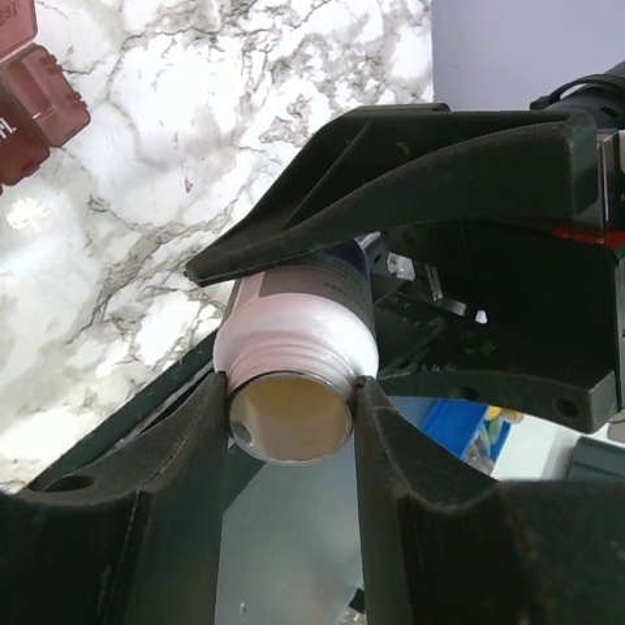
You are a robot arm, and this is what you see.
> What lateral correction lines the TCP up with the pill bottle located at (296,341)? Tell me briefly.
About 0.001 m right.
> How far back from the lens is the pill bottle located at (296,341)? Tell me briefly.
The depth is 0.136 m.
